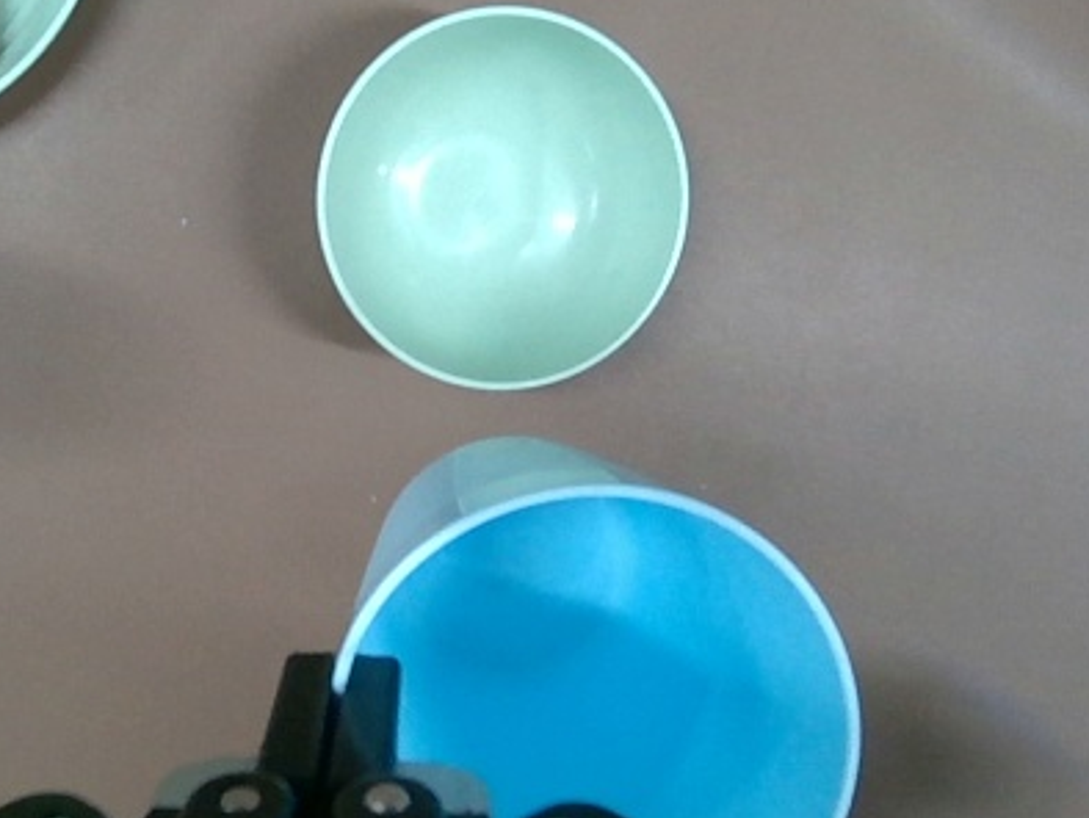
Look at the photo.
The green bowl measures 0.134 meters across.
